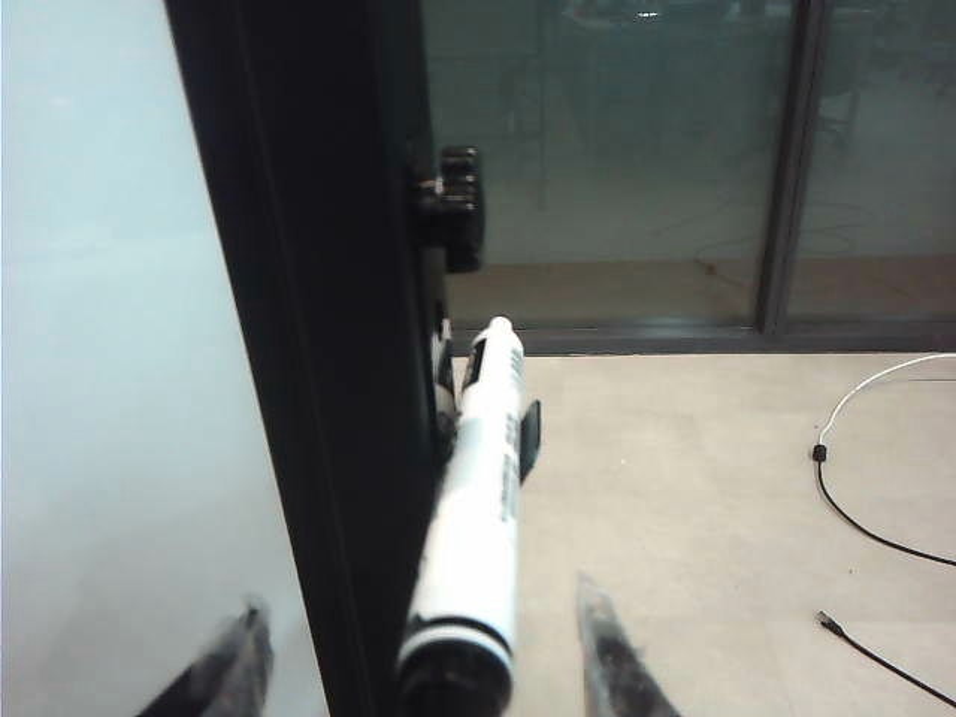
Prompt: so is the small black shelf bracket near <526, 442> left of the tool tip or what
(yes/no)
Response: No

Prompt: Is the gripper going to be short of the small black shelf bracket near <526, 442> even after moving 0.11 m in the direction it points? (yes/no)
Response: No

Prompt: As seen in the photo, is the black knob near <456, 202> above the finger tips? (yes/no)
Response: Yes

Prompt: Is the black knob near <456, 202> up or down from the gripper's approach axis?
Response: Up

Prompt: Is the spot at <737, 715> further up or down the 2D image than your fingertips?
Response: Down

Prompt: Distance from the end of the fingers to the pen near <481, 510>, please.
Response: 2.4 cm

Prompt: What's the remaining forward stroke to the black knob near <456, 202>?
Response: 5.0 cm

